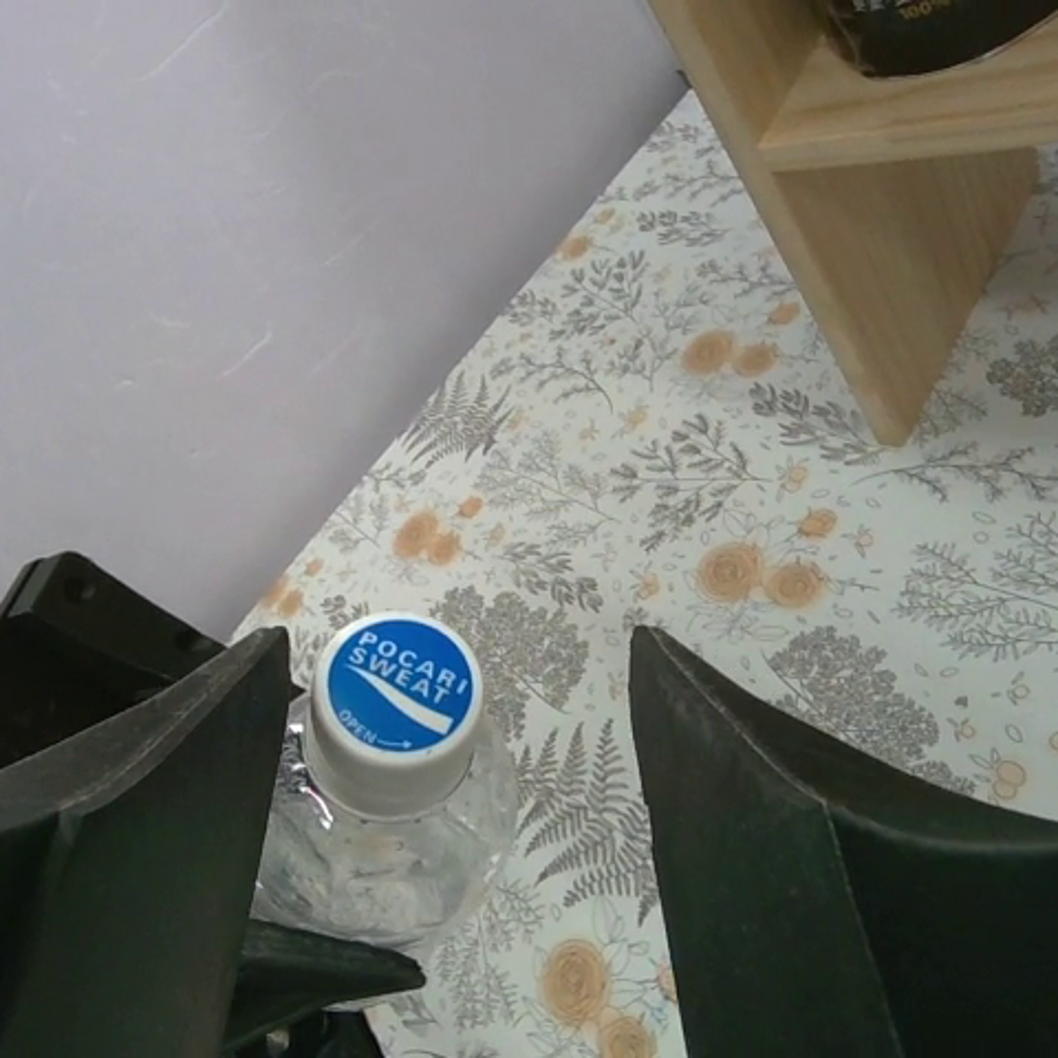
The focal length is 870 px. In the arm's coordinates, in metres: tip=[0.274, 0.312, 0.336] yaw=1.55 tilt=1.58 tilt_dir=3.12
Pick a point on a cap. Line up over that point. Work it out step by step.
Cap: pixel (400, 704)
Going straight down, the gripper lands at: (457, 649)
Gap right in the image ~ -0.008 m
Gap up in the image ~ -0.011 m
Image right, in the arm's axes = (cos(yaw), sin(yaw)) = (cos(1.55), sin(1.55)) = (0.021, 1.000)
Image up, in the arm's axes = (-sin(yaw), cos(yaw)) = (-1.000, 0.021)
Move = gap right * image right + gap up * image up = -0.008 * (0.021, 1.000) + (-0.011) * (-1.000, 0.021) = (0.011, -0.008) m
Goal = tip + move = (0.274, 0.312) + (0.011, -0.008) = (0.285, 0.304) m
Length of the move = sqrt(0.011**2 + (-0.008)**2) = 0.014 m
Lined up to begin with (within 0.02 m)? 0.014 < 0.02, so yes
